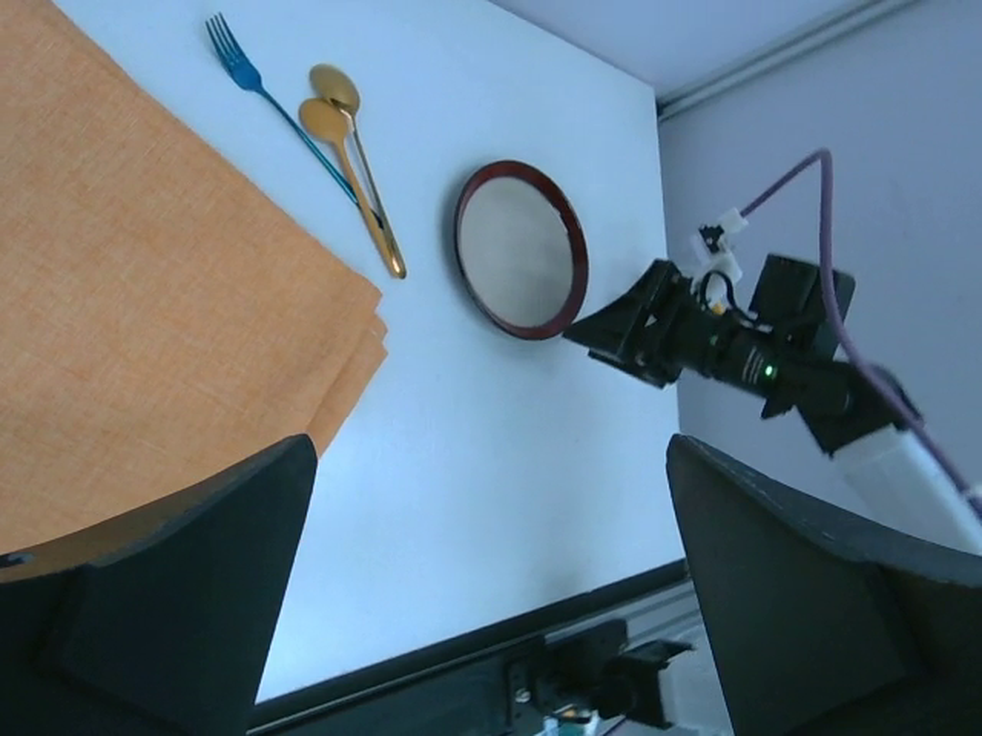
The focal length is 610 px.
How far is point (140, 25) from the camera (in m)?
0.46
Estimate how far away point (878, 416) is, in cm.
43.5
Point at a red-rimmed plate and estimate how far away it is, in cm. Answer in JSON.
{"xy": [519, 246], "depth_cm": 68.2}
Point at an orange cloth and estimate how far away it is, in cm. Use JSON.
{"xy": [181, 330], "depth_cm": 45.2}
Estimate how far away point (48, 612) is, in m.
0.06
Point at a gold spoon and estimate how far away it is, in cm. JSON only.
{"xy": [322, 118], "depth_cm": 53.8}
